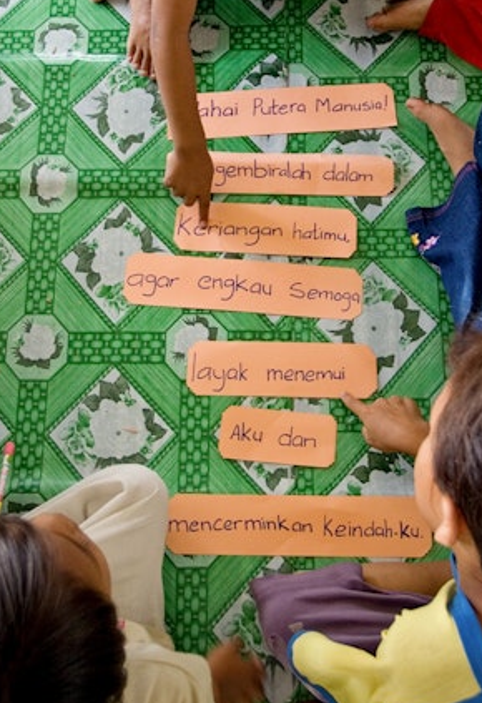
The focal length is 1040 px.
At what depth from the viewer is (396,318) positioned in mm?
1214

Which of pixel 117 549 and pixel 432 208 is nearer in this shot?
pixel 117 549

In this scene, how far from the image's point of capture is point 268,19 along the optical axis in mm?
1310

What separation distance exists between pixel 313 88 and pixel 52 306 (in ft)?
1.38

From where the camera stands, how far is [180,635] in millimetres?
1128

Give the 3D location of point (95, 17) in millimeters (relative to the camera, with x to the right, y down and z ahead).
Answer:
(-189, -432, 1319)

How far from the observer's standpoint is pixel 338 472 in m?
1.17

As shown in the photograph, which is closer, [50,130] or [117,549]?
[117,549]

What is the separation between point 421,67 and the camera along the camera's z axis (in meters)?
1.29

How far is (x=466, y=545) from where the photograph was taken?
0.80 meters

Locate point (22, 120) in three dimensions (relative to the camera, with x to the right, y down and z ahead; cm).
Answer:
(-27, -29, 129)

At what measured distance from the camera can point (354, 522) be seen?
3.78ft

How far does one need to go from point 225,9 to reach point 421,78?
268mm

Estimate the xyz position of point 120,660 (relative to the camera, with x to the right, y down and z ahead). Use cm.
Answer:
(-9, 23, 80)

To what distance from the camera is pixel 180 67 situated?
3.66 feet

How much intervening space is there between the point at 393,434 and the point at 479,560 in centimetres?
37

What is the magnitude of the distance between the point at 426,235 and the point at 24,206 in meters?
0.49

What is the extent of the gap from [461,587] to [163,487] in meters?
0.34

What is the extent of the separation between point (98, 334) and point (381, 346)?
329mm

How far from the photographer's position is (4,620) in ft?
2.47
